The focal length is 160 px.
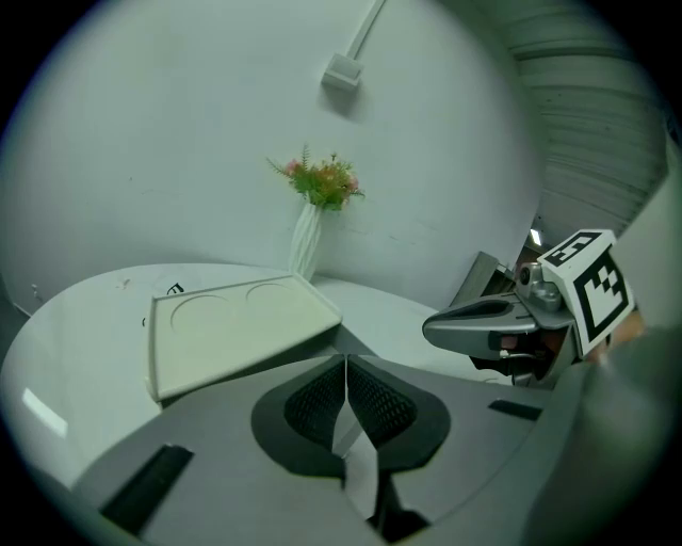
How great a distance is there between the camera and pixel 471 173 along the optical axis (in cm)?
52.1

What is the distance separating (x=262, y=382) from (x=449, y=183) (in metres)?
0.755

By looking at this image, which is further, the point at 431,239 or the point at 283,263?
the point at 431,239

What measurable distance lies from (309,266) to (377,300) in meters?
0.241

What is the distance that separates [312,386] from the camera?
0.069 metres

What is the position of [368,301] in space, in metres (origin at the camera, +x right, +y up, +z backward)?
(0.070, -0.078, -0.470)

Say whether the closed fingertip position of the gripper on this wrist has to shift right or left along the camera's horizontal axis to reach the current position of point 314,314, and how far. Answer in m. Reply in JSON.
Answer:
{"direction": "left", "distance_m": 0.053}

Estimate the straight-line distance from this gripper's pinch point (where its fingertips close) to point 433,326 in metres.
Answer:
0.081

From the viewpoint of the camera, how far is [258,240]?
404mm

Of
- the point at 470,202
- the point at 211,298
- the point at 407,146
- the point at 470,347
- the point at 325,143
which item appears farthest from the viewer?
the point at 470,202

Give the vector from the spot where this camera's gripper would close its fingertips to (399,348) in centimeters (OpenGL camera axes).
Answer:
(11.1, -10.7, -21.4)

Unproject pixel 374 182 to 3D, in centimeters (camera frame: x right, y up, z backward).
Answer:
(8.8, 27.3, -43.4)

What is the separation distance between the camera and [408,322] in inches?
16.77

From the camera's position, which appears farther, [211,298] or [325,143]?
[325,143]

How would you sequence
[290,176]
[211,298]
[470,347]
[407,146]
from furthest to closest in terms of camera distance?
[407,146] > [290,176] > [211,298] > [470,347]

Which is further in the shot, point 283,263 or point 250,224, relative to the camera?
point 283,263

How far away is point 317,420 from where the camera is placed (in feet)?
0.222

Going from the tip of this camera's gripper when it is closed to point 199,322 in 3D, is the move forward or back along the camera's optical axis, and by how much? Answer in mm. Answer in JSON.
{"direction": "forward", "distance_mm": 40}

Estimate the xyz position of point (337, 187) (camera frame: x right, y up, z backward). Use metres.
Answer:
(-0.015, 0.183, -0.309)

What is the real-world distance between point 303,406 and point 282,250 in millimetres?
432

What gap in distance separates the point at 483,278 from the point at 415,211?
645 mm

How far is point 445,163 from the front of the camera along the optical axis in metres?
0.468

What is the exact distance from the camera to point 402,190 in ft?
1.549

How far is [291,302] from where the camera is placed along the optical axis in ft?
0.803

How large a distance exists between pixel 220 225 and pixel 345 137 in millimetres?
403

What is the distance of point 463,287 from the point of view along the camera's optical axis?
866mm

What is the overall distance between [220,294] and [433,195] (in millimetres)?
682
